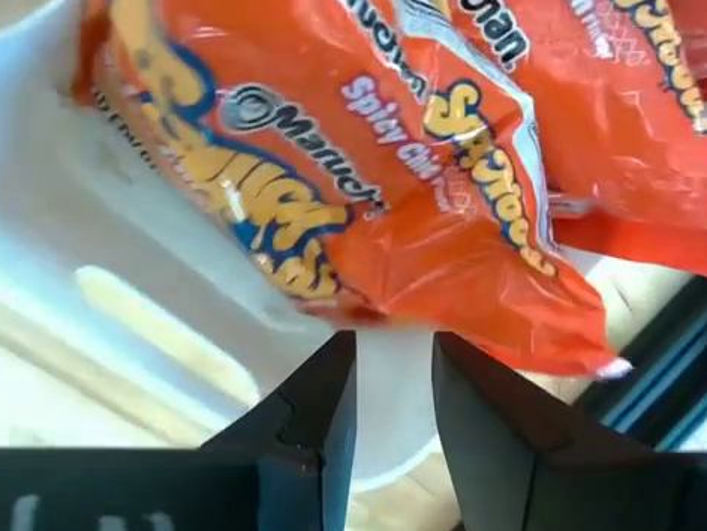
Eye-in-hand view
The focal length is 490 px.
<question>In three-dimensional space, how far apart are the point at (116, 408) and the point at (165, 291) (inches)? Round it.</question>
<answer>2 inches</answer>
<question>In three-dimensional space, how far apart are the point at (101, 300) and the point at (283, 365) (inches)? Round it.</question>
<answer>3 inches</answer>
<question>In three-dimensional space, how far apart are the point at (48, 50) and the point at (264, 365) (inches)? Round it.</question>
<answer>5 inches</answer>
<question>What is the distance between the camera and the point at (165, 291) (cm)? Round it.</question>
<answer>17 centimetres</answer>
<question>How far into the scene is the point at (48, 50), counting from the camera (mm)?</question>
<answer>139 millimetres</answer>
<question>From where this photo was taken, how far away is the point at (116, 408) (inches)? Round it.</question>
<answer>7 inches</answer>
